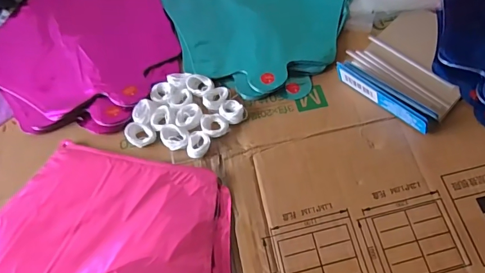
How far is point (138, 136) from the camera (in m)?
0.39
